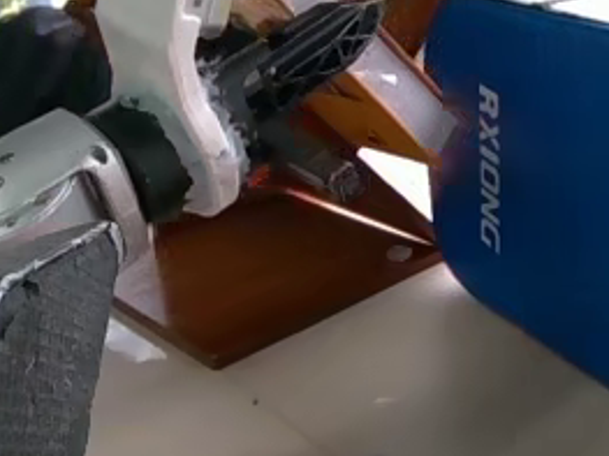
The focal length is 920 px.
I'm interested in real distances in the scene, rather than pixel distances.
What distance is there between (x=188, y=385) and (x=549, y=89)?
0.22 meters

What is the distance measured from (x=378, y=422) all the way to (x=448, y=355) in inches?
2.32

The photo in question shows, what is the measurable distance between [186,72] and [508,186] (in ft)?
0.69

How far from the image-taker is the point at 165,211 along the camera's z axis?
0.31 m

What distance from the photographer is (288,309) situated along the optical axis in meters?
0.50

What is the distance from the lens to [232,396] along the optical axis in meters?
0.45

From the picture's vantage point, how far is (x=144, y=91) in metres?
0.30

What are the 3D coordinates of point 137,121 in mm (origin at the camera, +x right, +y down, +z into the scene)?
(-55, -35, 305)

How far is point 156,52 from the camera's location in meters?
0.29

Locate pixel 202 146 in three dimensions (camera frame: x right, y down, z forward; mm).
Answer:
(-32, -26, 297)

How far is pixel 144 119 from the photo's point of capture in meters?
0.31

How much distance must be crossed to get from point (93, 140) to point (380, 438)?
19.2cm

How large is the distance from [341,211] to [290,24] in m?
0.27

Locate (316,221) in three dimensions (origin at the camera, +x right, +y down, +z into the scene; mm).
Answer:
(8, -5, 608)

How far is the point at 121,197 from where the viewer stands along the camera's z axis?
294mm

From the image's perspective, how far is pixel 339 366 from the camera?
1.502 ft

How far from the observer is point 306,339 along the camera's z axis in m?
0.48

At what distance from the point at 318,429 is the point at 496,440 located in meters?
0.08
